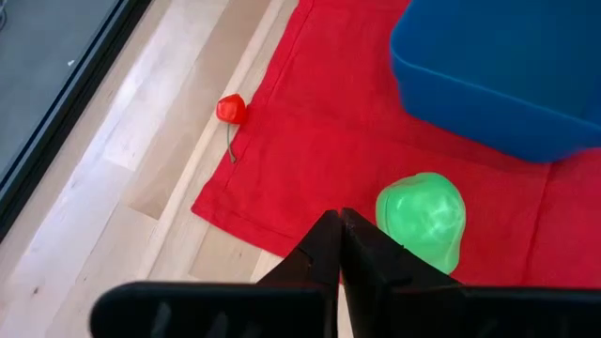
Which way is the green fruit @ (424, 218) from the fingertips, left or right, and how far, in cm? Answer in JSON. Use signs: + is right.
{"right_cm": 5.4}
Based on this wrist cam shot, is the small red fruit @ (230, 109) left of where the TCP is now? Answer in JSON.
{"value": true}
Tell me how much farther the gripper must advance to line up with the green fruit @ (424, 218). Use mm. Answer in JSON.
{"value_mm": 46}
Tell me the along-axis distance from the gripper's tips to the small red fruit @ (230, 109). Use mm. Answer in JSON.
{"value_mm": 145}
